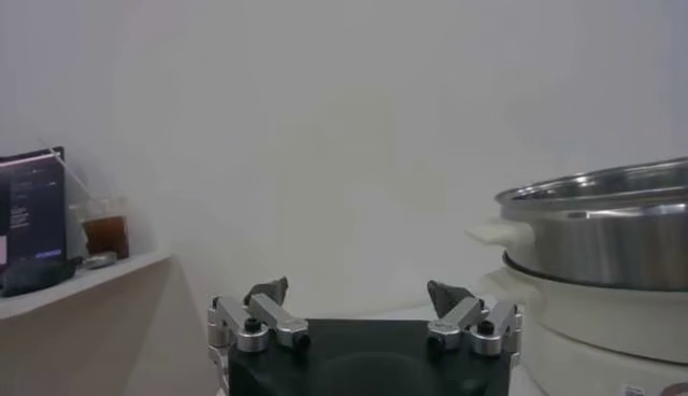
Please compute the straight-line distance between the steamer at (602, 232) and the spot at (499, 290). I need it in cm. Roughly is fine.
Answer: Close to 12 centimetres.
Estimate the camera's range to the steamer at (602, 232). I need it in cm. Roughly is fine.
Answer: 28 centimetres, roughly.
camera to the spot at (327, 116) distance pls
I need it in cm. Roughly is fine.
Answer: Maybe 72 centimetres.
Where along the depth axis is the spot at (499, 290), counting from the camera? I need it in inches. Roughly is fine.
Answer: The spot at (499, 290) sits about 15 inches away.
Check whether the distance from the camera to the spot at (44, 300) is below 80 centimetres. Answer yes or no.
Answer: yes
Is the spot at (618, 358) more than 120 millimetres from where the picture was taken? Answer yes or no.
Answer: yes
